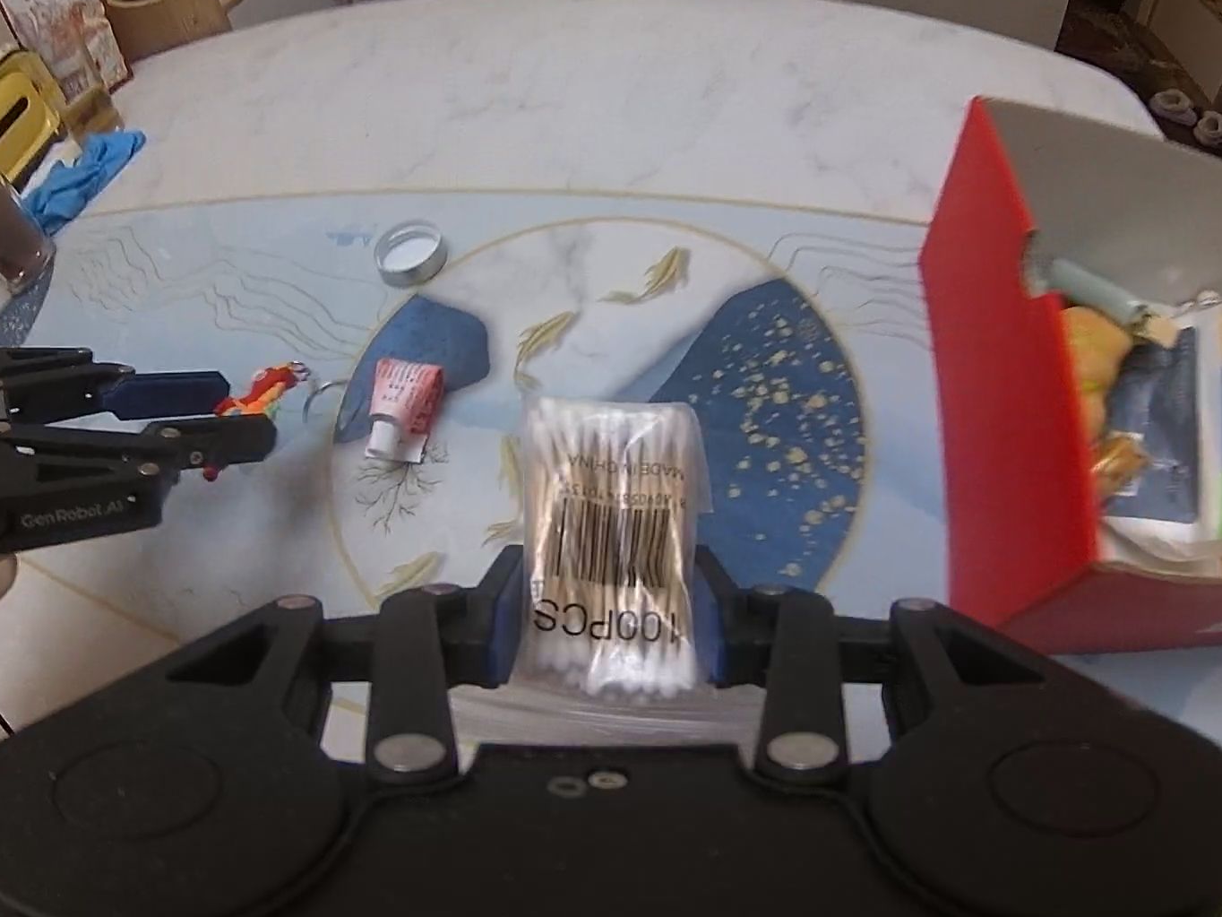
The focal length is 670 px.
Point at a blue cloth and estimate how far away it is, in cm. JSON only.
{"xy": [68, 186], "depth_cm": 45.3}
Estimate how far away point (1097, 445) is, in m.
0.232
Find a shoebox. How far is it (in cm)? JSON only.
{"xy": [1163, 219], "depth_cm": 25.3}
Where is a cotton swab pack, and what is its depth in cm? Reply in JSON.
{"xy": [615, 478], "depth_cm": 14.5}
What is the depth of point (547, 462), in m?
0.147
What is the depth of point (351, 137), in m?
0.441
